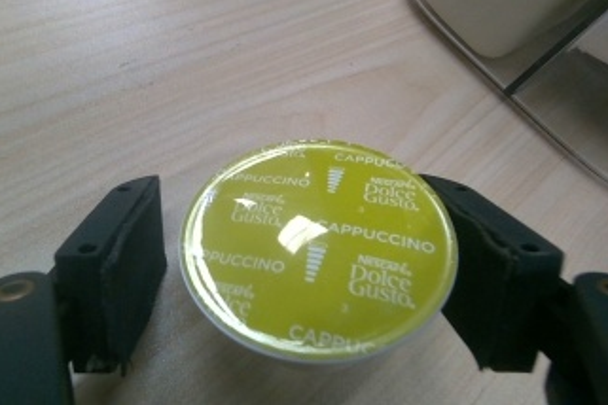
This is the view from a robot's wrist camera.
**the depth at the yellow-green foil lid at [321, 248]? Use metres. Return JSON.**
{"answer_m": 0.066}

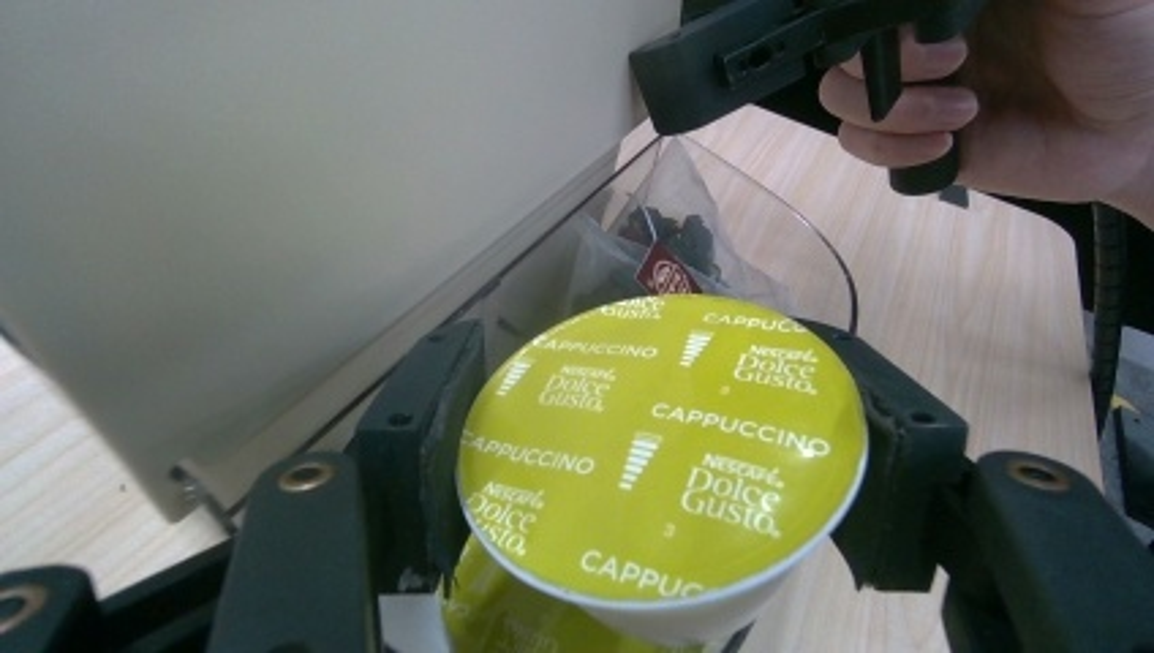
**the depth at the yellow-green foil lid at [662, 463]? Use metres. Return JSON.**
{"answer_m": 0.072}

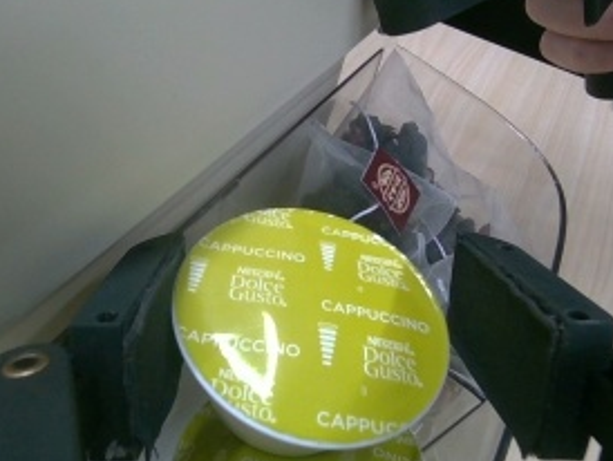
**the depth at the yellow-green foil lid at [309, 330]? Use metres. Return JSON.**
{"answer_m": 0.076}

